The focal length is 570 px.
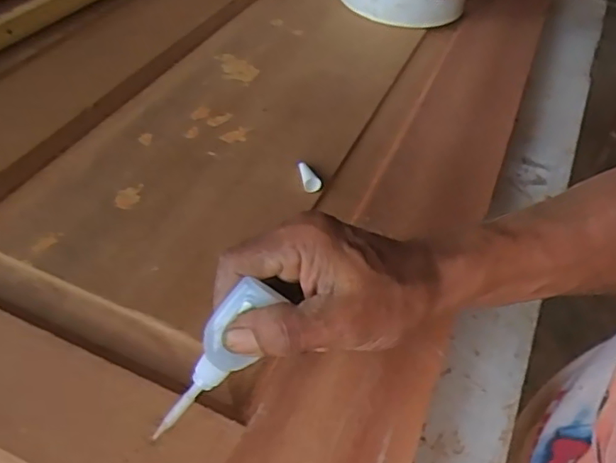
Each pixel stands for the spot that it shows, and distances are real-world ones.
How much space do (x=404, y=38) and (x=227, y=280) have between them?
51.5 cm

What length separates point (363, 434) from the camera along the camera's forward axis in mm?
337

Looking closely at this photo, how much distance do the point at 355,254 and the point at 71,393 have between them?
190 mm

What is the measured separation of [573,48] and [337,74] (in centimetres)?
36.8

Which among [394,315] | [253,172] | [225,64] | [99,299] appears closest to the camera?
[394,315]

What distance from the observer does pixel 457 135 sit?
0.562 meters

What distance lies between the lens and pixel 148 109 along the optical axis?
0.547 m

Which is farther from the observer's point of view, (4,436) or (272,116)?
(272,116)

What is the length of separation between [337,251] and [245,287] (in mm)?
52

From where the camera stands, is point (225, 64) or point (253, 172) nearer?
point (253, 172)

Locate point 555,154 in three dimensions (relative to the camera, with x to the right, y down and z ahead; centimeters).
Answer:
(26.7, -8.3, 61.1)

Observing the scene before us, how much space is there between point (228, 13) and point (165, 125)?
248mm

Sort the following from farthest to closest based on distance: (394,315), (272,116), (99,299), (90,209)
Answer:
(272,116)
(90,209)
(99,299)
(394,315)

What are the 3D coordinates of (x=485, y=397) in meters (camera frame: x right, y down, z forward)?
(0.126, 0.118, 0.403)

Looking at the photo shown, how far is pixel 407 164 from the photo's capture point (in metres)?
0.517

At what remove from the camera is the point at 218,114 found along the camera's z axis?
0.553 m

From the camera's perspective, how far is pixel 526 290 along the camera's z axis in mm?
348

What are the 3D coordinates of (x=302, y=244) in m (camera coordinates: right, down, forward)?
(-0.003, 0.007, 0.296)

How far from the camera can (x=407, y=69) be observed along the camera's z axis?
655mm

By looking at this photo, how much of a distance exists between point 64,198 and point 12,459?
0.689 feet

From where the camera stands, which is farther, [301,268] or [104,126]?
[104,126]

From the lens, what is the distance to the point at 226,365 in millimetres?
306

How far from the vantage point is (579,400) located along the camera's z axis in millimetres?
375
